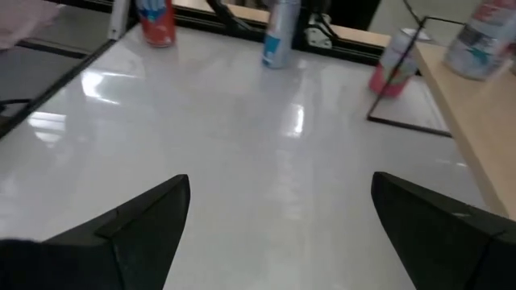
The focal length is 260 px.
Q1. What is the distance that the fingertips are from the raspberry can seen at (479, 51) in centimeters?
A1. 31.1

